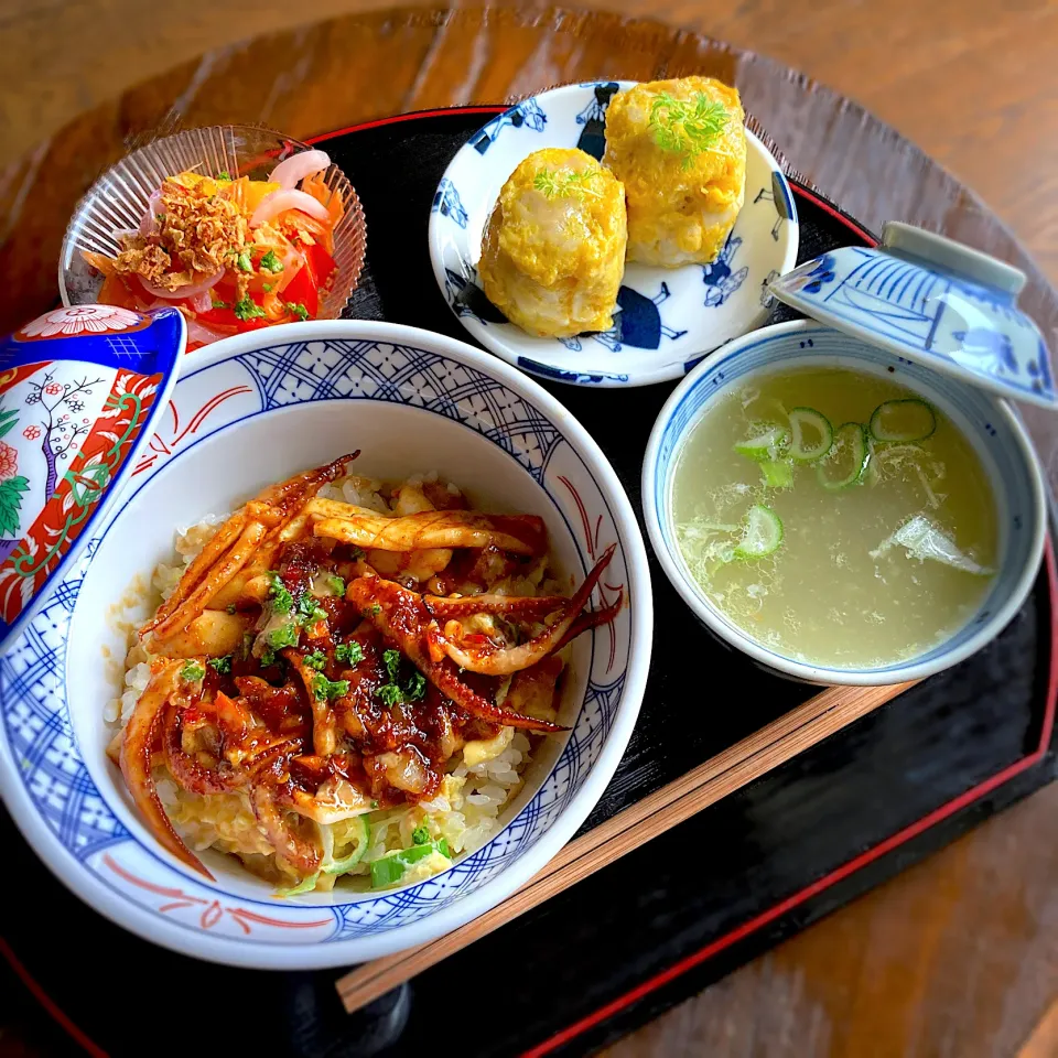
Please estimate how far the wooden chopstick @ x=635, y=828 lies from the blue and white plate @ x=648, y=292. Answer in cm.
Straight line: 18.3 cm.
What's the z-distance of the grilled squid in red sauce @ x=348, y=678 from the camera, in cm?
Around 32.9 cm.
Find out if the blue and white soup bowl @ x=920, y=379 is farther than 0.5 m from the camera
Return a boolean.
False
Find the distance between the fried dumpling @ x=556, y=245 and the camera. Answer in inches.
Its depth is about 15.9 in.
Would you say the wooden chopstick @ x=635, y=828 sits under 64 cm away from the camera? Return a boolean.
True
